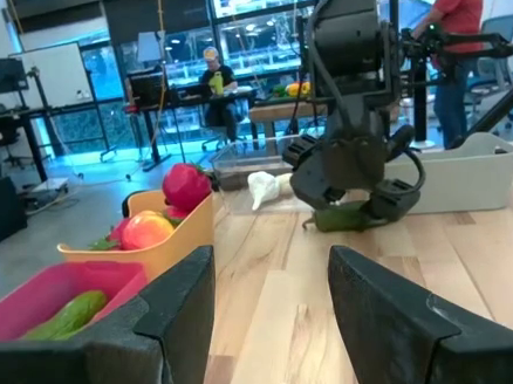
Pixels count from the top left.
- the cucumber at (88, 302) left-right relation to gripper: left
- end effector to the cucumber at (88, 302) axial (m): 0.23
